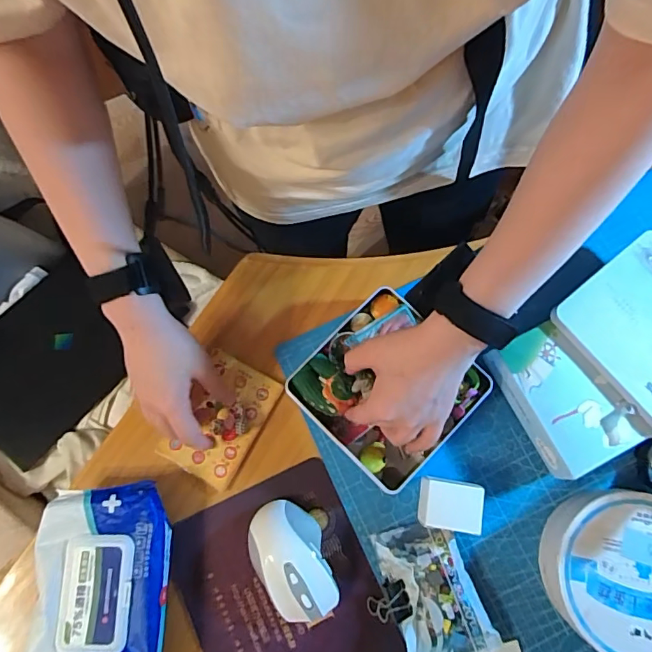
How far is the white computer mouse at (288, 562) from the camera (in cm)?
44.9
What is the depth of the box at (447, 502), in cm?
45.3
